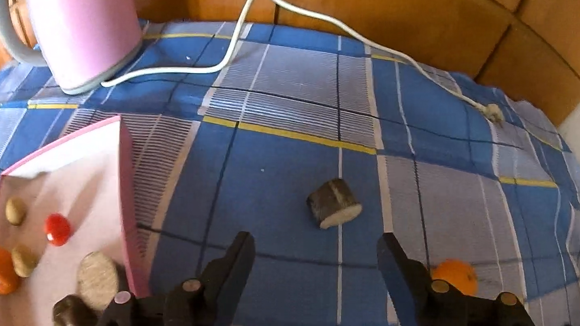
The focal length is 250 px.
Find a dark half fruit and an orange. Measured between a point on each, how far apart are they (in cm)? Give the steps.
Dark half fruit: at (334, 203), depth ≈ 16.2 cm
Orange: at (457, 276), depth ≈ 14.3 cm
Difference in the image plane ≈ 10.2 cm
Depth difference = 16.2 - 14.3 = 1.9 cm
Total distance = √(difference in the image plane² + depth difference²) = √(10.2² + 1.9²) = 10.4 cm
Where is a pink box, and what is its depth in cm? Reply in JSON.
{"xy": [126, 196], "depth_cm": 13.7}
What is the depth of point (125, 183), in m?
0.141
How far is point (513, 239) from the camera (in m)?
0.207
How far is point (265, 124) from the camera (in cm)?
22.0
